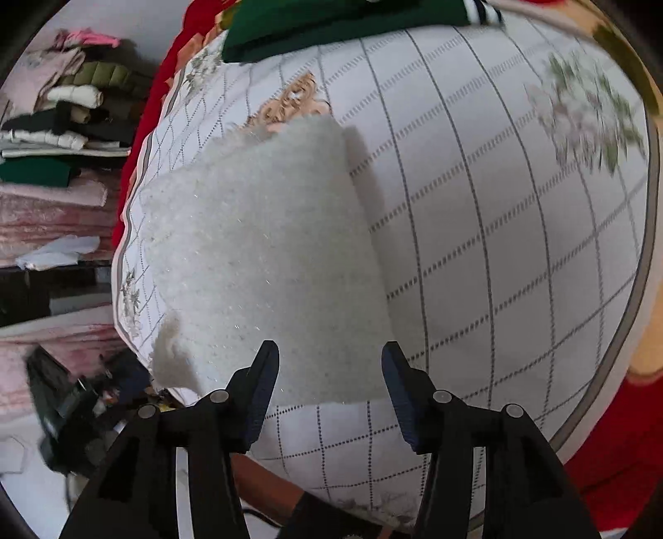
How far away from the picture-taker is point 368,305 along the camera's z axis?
0.589 ft

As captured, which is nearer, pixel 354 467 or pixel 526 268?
pixel 526 268

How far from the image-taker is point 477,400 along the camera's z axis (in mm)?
147

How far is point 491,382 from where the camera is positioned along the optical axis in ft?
0.468

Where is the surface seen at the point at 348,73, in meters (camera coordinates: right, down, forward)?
(0.016, -0.187, 0.171)

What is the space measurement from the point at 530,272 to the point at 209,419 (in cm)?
18.6

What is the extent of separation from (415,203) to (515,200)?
0.072 metres

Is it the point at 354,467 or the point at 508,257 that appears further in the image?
the point at 354,467

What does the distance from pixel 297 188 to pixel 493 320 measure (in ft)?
0.555

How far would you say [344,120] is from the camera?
180 millimetres

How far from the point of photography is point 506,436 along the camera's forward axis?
0.052m

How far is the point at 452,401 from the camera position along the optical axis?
7.0 centimetres

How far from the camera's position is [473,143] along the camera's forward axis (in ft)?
0.444

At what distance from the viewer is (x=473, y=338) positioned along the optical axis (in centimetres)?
15.0

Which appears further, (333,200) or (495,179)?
(333,200)

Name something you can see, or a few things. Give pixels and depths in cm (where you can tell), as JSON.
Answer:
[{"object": "folded white fuzzy garment", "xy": [265, 257]}, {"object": "shelf", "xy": [61, 120]}, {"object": "checked bedspread", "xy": [497, 231], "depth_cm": 13.6}]

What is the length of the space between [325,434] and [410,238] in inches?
7.37

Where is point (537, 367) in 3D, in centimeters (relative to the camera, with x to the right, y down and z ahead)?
(14.5, 6.0, 12.5)
